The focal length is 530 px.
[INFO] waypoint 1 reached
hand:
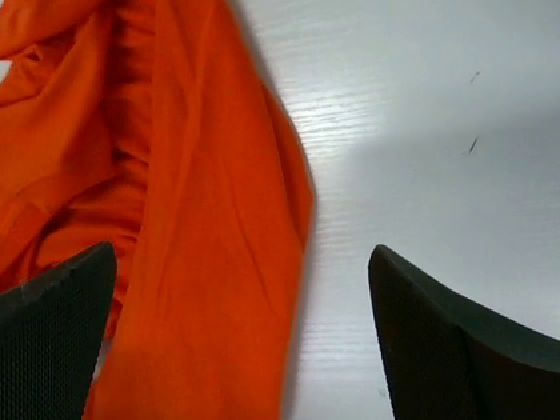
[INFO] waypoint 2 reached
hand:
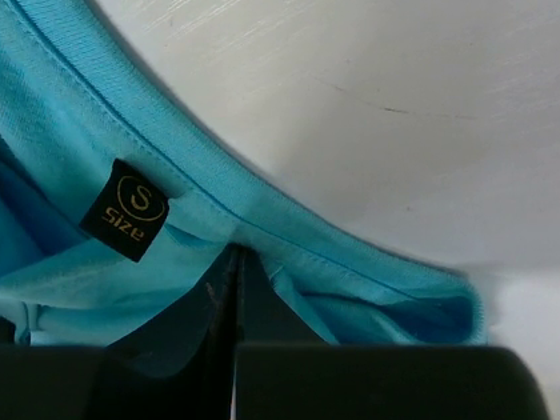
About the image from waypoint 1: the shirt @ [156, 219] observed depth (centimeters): 33.0
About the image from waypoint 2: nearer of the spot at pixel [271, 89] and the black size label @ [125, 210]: spot at pixel [271, 89]
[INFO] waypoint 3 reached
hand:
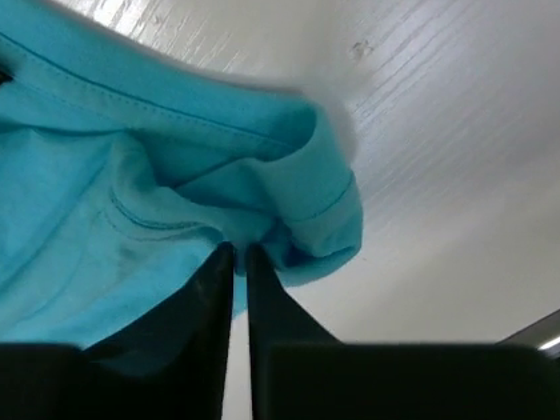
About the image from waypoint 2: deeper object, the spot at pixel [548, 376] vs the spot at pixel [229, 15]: spot at pixel [548, 376]
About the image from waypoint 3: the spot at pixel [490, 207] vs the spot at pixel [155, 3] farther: spot at pixel [490, 207]
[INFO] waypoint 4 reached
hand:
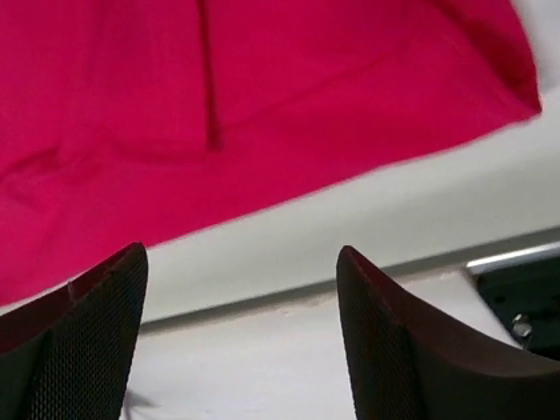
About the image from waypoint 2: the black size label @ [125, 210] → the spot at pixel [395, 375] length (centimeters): 9.8
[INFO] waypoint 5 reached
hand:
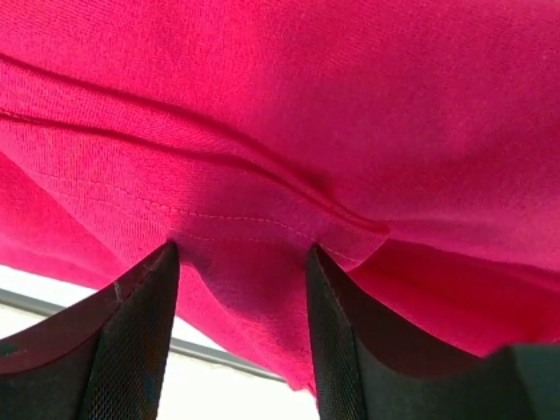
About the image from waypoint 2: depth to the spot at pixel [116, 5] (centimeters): 8.9
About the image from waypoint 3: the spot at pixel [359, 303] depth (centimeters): 18.9
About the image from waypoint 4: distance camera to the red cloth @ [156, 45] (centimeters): 22.8
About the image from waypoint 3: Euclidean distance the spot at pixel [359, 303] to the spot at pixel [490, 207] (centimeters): 5.7
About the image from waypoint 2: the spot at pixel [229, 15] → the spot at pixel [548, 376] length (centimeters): 15.5
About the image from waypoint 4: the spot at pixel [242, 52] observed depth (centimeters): 22.5
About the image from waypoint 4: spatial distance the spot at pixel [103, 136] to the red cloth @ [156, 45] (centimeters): 7.4
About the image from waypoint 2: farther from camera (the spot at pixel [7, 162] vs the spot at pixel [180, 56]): spot at pixel [7, 162]
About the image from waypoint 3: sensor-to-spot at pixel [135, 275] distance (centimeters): 16.5
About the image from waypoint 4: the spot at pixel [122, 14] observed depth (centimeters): 22.1
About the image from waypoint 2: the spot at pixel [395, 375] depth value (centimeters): 3.4
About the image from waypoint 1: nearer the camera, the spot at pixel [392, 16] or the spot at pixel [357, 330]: spot at pixel [392, 16]
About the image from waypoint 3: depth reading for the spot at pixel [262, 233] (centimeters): 15.6
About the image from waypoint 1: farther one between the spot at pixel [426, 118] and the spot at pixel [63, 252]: spot at pixel [63, 252]
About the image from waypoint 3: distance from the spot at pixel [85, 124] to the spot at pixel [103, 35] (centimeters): 2.5
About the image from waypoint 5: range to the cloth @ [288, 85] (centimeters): 10.9
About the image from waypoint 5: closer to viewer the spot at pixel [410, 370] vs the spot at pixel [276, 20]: spot at pixel [410, 370]
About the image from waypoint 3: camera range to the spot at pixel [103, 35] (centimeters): 12.6
